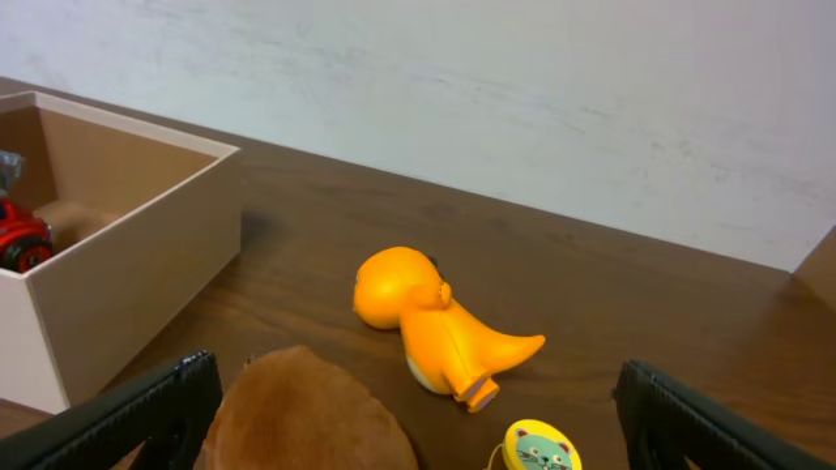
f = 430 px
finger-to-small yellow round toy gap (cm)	22
